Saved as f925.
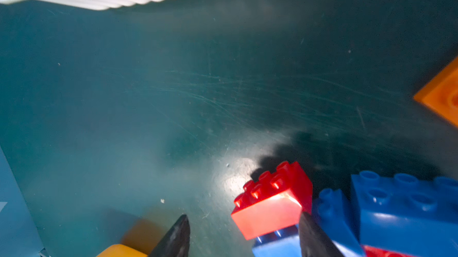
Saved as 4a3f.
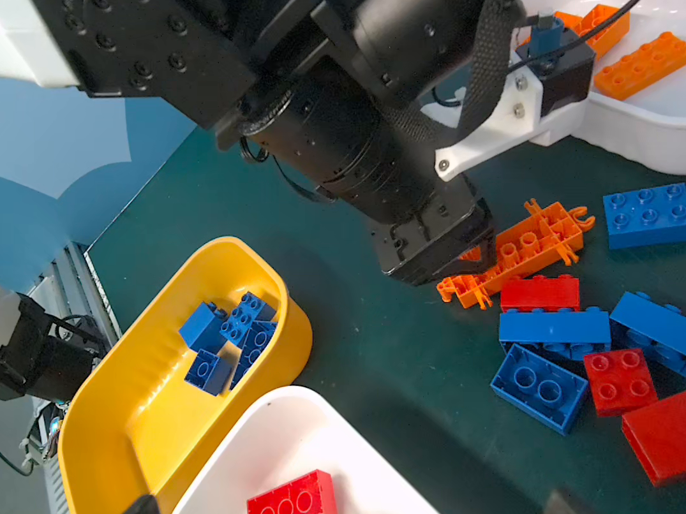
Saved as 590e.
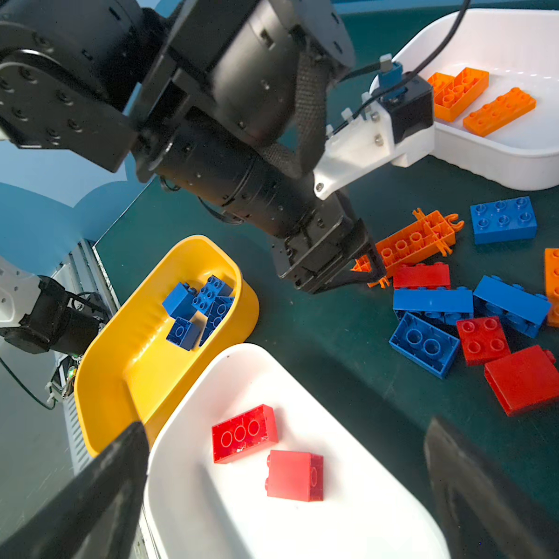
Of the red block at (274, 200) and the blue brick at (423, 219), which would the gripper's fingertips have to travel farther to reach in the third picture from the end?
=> The blue brick.
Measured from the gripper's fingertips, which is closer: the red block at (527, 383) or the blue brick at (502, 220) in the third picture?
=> The red block.
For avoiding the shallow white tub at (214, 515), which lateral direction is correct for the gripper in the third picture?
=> Right.
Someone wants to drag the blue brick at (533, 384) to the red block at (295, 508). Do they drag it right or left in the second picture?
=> Left.
